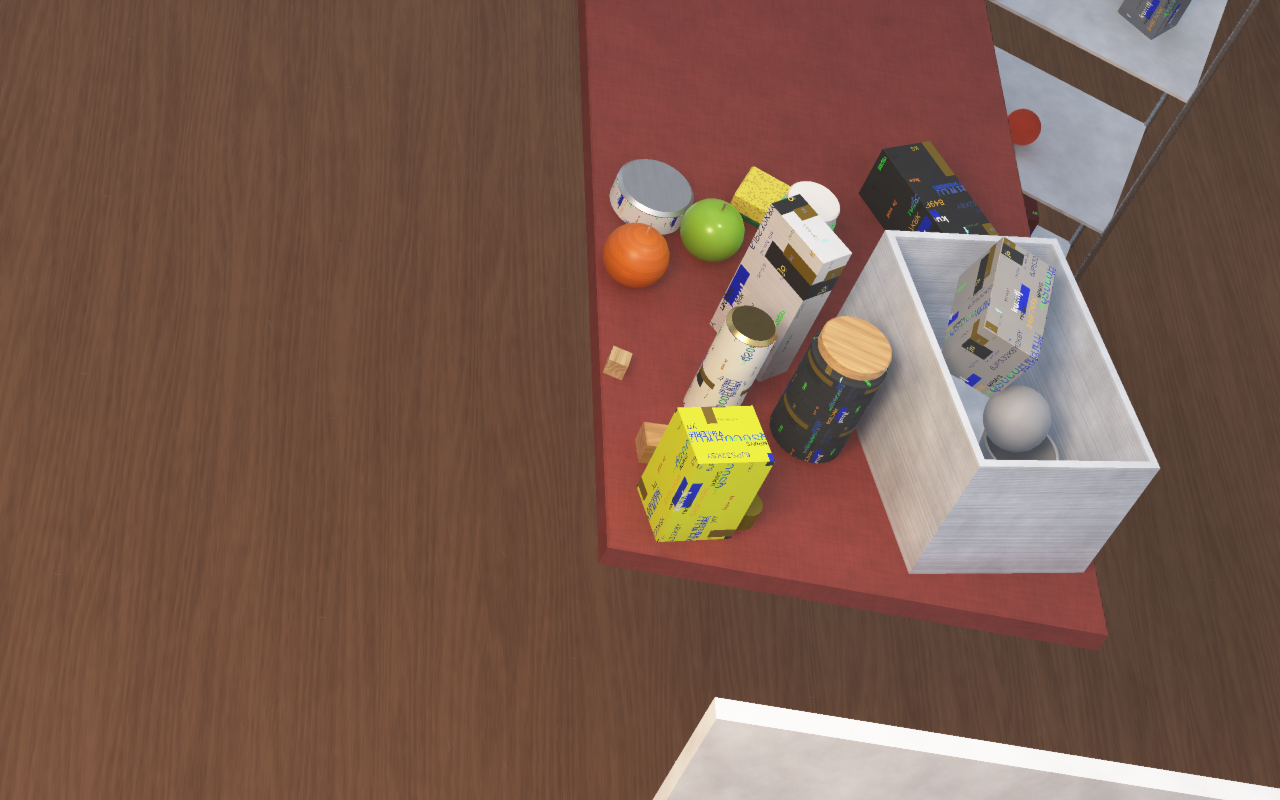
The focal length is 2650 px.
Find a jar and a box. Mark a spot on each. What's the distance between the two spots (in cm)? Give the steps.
Jar: pixel (831, 389), depth ≈ 255.5 cm
Box: pixel (998, 317), depth ≈ 255.3 cm
Difference across the image ≈ 17.5 cm
Depth difference = 255.5 - 255.3 = 0.2 cm
Total distance = sqrt(difference across the image^2 + depth difference^2) = sqrt(17.5^2 + 0.2^2) = 17.5 cm
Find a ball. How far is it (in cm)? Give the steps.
Location: (1017, 418)
Edges: (983, 418), (1050, 418)
Size in pixels = 1050 - 983 = 67 px
Physical size ≈ 6.5 cm
Depth = focal length * physical size / size in pixels = 2650 * 6.5 / 67 = 257.1 cm
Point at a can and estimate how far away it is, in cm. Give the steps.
Location: (651, 195)
Edges: (615, 180), (686, 210)
Size in pixels = sqrt((686 - 615)^2 + (210 - 180)^2) = 77 px
Physical size ≈ 8.1 cm
Depth = focal length * physical size / size in pixels = 2650 * 8.1 / 77 = 278.8 cm
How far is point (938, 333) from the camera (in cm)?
278.5
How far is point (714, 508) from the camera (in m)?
2.485
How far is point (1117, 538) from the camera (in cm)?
402.7
